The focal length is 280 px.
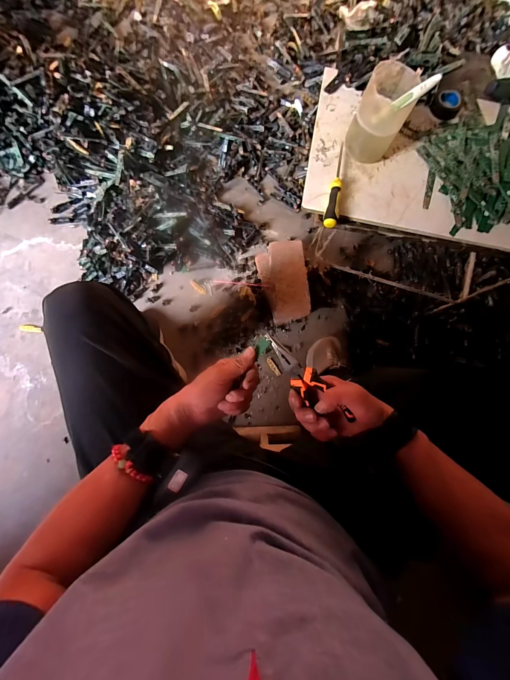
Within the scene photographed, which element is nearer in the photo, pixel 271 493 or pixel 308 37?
pixel 271 493

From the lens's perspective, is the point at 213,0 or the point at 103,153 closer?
the point at 103,153

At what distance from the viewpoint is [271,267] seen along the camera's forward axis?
836 millimetres

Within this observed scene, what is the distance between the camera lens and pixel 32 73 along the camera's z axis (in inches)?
30.42

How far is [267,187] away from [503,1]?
1001 mm

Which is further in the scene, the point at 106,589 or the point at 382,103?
the point at 382,103

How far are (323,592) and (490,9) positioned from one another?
5.499ft

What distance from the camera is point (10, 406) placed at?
77.9 centimetres

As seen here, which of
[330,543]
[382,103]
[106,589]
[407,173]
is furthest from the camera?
[407,173]

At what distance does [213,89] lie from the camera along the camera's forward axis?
3.101 ft

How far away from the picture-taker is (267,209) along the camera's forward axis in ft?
3.103

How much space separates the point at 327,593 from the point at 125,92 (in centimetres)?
115.6

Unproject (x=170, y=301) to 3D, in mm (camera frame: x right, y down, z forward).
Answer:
(-259, -118, 878)

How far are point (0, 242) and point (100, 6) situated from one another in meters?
0.871

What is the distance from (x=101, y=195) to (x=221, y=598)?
1016 mm

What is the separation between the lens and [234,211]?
897mm

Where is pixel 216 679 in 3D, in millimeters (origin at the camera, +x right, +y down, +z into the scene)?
(-25, 216, 182)

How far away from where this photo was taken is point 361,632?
0.714 feet

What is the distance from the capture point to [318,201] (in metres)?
0.467

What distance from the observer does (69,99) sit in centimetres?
77.3

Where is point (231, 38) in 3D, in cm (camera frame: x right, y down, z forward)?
(-8.1, -105.3, 99.4)

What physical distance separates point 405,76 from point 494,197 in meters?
0.237

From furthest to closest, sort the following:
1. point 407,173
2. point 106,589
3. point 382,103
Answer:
point 407,173, point 382,103, point 106,589
